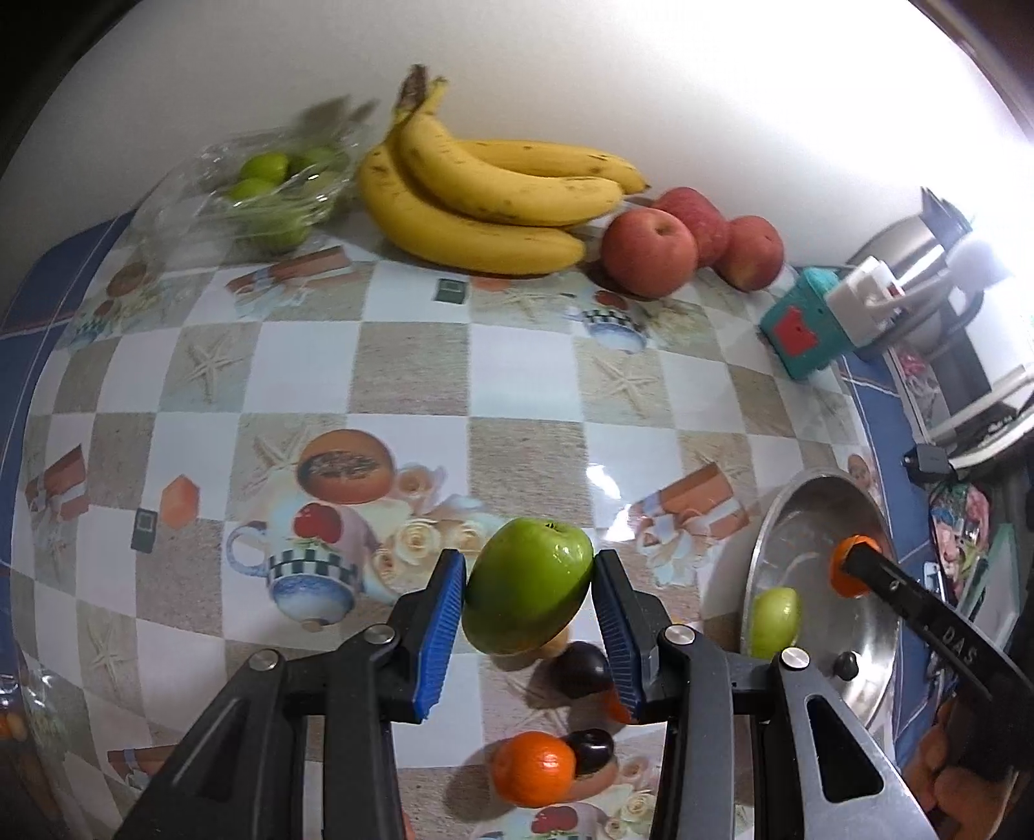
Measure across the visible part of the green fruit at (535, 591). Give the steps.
Physical size ≈ 3.5 cm
Edge pixels: (472, 570), (579, 606)
Size in the image = √((579 − 472)² + (606 − 570)²) = 113 px
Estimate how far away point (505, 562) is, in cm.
11.2
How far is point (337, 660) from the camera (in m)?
0.068
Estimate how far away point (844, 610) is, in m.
0.235
